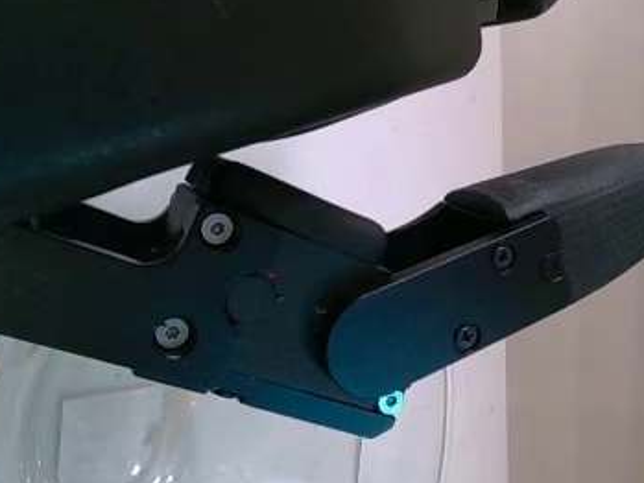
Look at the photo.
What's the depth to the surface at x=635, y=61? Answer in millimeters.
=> 486 mm
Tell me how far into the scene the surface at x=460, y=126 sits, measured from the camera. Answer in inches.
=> 16.9 in
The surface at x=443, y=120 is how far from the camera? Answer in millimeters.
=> 402 mm
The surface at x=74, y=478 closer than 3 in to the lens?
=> no
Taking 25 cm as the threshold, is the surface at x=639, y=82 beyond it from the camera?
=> yes
